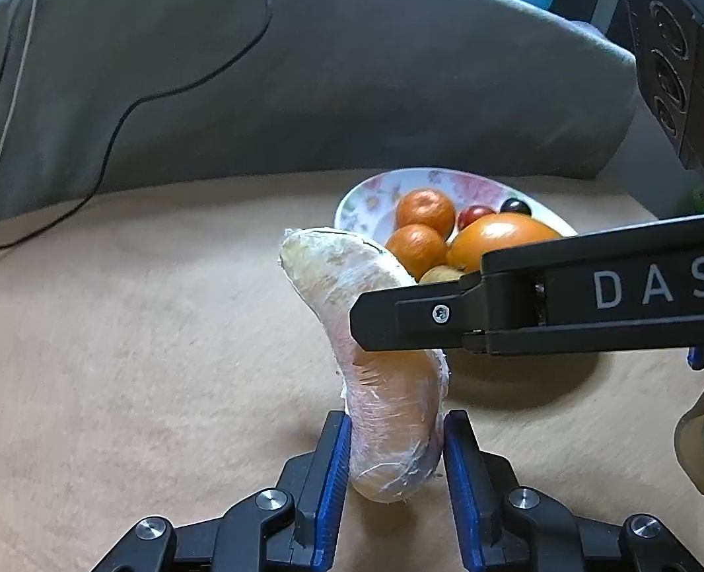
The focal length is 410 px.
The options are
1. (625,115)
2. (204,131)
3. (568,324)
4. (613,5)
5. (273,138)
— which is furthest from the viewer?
(613,5)

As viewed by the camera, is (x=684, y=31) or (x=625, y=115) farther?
(x=625, y=115)

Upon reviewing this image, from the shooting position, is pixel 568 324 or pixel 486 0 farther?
pixel 486 0

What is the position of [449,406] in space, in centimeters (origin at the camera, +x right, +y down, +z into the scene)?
(4.6, 5.8, 18.5)

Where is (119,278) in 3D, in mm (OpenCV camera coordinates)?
(-144, -7, 221)

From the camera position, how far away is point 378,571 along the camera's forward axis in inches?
4.84

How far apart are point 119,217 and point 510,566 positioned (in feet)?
1.011

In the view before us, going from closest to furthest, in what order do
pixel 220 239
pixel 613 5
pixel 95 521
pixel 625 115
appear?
pixel 95 521
pixel 220 239
pixel 625 115
pixel 613 5

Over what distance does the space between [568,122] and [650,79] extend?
0.322 m

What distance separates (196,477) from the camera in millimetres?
145

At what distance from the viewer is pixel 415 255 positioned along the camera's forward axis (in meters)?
0.210

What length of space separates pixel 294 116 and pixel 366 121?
64mm

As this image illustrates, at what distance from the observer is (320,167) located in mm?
348

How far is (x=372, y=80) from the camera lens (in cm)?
30.4

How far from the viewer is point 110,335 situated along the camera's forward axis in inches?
7.46

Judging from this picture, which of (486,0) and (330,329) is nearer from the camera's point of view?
(330,329)

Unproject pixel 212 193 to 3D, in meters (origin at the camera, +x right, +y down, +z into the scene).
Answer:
(-0.110, -0.073, 0.302)

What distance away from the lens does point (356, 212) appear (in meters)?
0.260

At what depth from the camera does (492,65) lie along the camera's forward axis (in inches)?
12.43

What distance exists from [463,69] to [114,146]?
0.971ft

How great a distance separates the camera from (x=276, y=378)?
18.8 centimetres

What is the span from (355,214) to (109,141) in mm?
205

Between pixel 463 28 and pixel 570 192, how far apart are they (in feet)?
0.730
